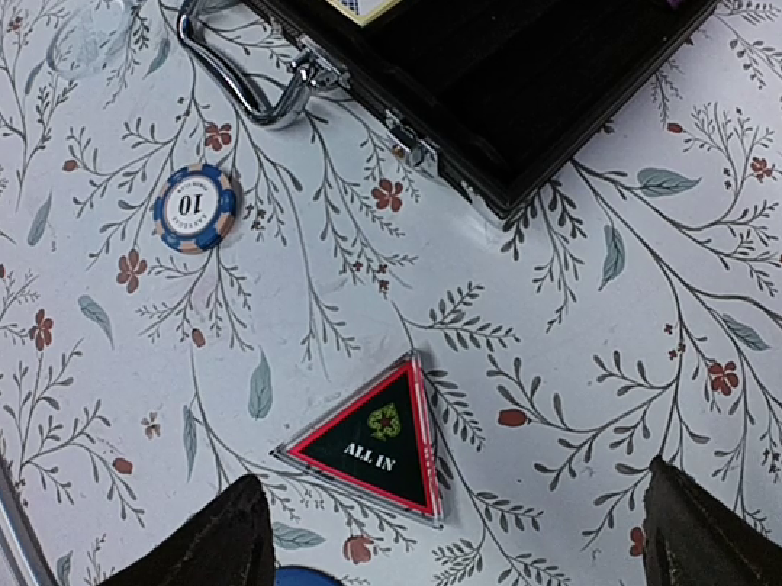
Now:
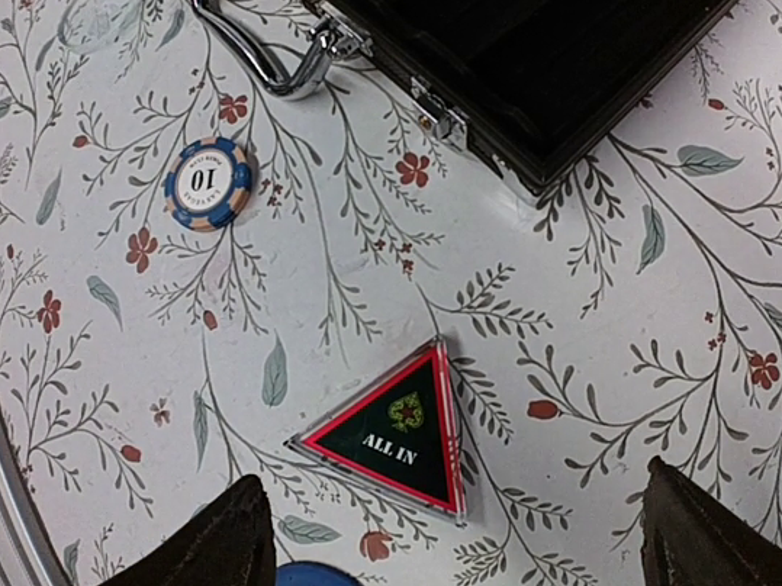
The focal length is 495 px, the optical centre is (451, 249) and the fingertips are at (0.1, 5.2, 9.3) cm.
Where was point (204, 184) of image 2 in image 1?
[191, 208]
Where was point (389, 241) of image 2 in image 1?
[366, 262]
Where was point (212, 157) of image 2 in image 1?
[199, 183]
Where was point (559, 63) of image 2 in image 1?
[524, 93]
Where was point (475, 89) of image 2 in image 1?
[444, 121]
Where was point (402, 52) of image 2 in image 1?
[377, 86]
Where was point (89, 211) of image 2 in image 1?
[79, 233]
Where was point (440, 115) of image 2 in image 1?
[412, 145]
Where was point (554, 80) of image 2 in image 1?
[520, 110]
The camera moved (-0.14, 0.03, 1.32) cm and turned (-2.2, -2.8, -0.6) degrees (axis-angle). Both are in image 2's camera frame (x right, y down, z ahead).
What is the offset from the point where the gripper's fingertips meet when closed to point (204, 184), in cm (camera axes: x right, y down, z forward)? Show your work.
Same point in image 1: (191, 208)
Lens distortion: too large to triangulate
Estimated depth ≈ 18.3 cm
Right of the camera ≈ -10.1 cm
Down from the camera ≈ -2.6 cm
Offset = (right, down, depth) − fingertips = (-10.1, -2.6, 18.3) − (0.1, 5.2, 9.3) = (-10.2, -7.8, 9.0) cm
Between the fingers? no
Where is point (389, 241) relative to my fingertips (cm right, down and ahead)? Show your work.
Same point in image 1: (366, 262)
Lens distortion: small
With the camera's turn undone = (366, 262) rotated by (2.2, 2.8, 0.6) degrees = (391, 242)
Shift in x = 391 − 389 = 2 px, too small to triangulate
Estimated depth ≈ 18.3 cm
Right of the camera = (x − centre x) × depth ÷ focal length = (389 − 451) × 18.3 ÷ 495 = -2.3 cm
Down from the camera = (y − centre y) × depth ÷ focal length = (241 − 249) × 18.3 ÷ 495 = -0.3 cm
Offset = (right, down, depth) − fingertips = (-2.3, -0.3, 18.3) − (0.1, 5.2, 9.3) = (-2.4, -5.5, 9.0) cm
Between the fingers? no
